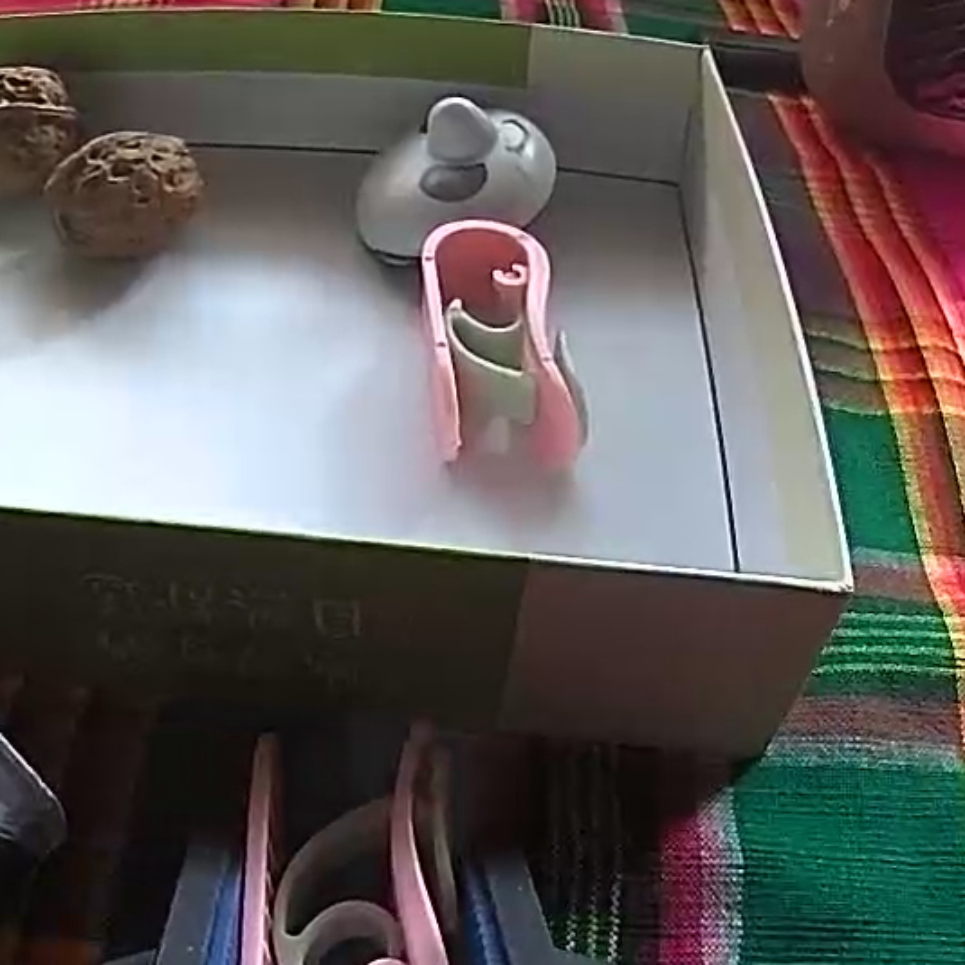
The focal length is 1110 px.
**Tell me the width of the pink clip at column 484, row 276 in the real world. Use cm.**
Close to 2.0 centimeters.

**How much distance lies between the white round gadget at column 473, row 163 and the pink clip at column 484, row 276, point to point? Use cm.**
It's about 2.6 centimeters.

